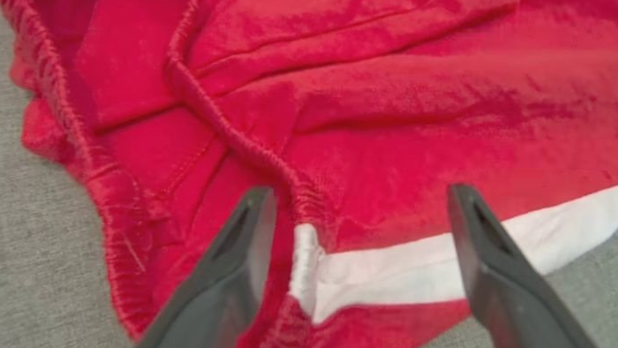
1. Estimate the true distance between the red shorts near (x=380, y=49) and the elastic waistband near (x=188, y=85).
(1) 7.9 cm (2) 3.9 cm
1
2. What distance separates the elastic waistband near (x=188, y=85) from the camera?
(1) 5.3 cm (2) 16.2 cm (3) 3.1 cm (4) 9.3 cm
2
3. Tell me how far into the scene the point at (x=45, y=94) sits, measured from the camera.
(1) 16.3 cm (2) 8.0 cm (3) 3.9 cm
1
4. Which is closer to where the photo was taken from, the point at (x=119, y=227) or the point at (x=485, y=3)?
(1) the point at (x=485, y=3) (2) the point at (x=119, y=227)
2
